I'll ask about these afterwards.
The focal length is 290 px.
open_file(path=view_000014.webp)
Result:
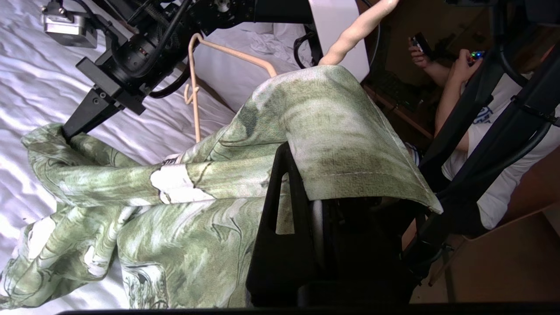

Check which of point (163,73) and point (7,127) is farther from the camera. Point (7,127) lies farther out.
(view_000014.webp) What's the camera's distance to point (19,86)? That's 579 mm.
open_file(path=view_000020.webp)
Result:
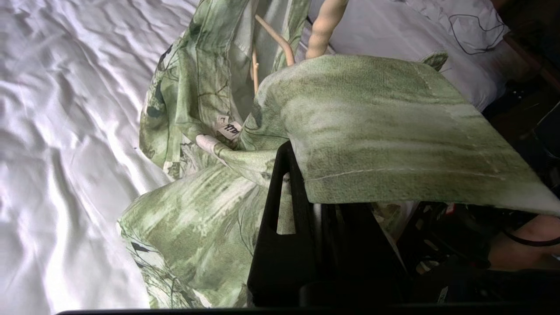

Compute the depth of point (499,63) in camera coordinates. The depth is 1210 mm.
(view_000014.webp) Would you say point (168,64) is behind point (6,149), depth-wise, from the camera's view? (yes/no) no
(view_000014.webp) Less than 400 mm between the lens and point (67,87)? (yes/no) no
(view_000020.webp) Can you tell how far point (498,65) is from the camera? Looks like 1206 mm.
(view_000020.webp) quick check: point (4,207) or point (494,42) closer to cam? It looks like point (4,207) is nearer.
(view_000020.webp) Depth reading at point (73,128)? It's about 403 mm away.
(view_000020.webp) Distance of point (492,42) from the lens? Roughly 1197 mm.
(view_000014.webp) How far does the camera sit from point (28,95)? Around 574 mm.
